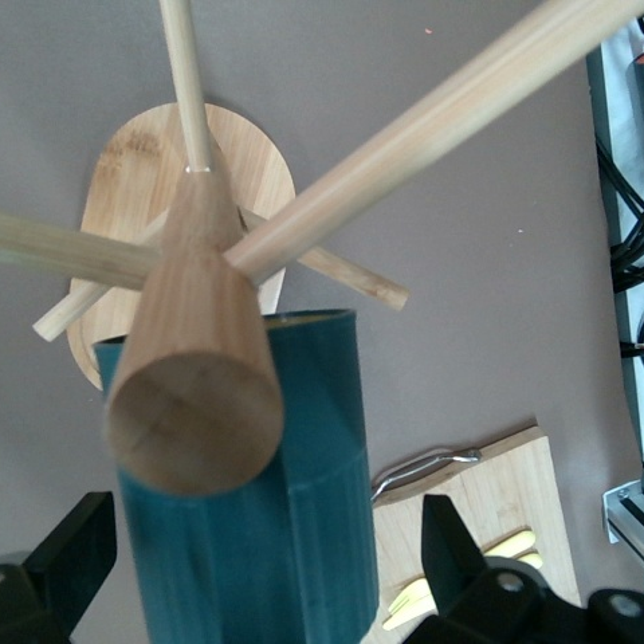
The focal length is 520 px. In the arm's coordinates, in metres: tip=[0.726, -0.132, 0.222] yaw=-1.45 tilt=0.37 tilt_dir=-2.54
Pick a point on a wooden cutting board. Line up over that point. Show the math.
Wooden cutting board: pixel (503, 495)
Going straight down, the gripper lands at: (228, 290)
Offset right in the picture ≈ 0.236 m
Offset up in the picture ≈ -0.216 m
Picture right, in the arm's axes = (cos(yaw), sin(yaw)) = (cos(-1.45), sin(-1.45)) = (0.121, -0.993)
Picture up, in the arm's axes = (-sin(yaw), cos(yaw)) = (0.993, 0.121)
Move = offset right × picture right + offset up × picture up = 0.236 × (0.121, -0.993) + (-0.216) × (0.993, 0.121) = (-0.186, -0.260) m
New position = tip + move = (0.726, -0.132) + (-0.186, -0.260) = (0.540, -0.392) m
Length of the move = √((-0.186)² + (-0.260)²) = 0.320 m
Lined up before moving (within 0.02 m)? 0.320 ≥ 0.02, so no
